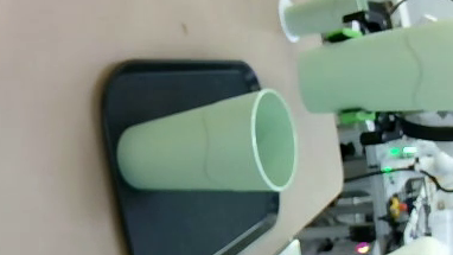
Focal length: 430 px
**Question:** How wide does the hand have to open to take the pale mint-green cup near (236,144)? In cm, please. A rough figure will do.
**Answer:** Maybe 7 centimetres.

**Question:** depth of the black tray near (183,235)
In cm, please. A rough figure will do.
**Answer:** It's 49 centimetres away.

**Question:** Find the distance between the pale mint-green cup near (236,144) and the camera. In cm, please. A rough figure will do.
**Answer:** I'd estimate 33 centimetres.

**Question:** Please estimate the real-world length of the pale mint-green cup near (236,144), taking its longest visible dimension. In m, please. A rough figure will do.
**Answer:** 0.17 metres.

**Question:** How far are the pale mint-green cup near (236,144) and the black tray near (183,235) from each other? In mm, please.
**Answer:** Roughly 202 millimetres in a straight line.

